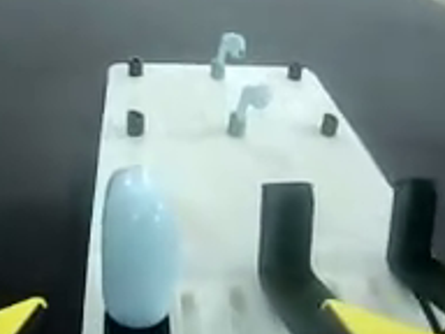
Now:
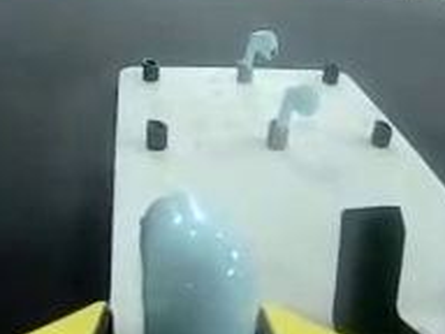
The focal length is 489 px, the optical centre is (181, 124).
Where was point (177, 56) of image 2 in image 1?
[160, 54]
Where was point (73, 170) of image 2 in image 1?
[64, 153]
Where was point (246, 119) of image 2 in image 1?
[213, 111]
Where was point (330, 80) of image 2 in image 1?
[294, 76]
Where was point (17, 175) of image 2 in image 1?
[19, 155]
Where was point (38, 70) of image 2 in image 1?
[38, 65]
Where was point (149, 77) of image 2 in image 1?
[133, 73]
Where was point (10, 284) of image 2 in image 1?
[12, 240]
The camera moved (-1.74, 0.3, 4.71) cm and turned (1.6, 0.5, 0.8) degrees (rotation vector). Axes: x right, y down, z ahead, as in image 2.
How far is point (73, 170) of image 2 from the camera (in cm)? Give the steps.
Same point in image 1: (64, 153)
Lens distortion: small
Corrected for the turn = (64, 153) rotated by (-1.6, -0.5, -0.8) degrees = (60, 168)
Disparity in x = 60 - 73 = -13 px
Pixels from centre = 60 - 181 = -121 px
Depth = (focal length * move right - pixels from centre * move ahead) / disparity = (489 * (-1.74) - (-121) * 4.71) / (-13) = (-850.86 - (-569.91)) / (-13) = -280.95 / (-13) = 21.6 cm
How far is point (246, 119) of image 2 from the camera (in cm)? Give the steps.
Same point in image 1: (213, 111)
Lens distortion: small
Corrected for the turn = (213, 111) rotated by (-1.6, -0.5, -0.8) degrees = (209, 124)
Disparity in x = 209 - 246 = -37 px
Pixels from centre = 209 - 181 = 28 px
Depth = (focal length * move right - pixels from centre * move ahead) / disparity = (489 * (-1.74) - 28 * 4.71) / (-37) = (-850.86 - 131.88) / (-37) = -982.74 / (-37) = 26.6 cm
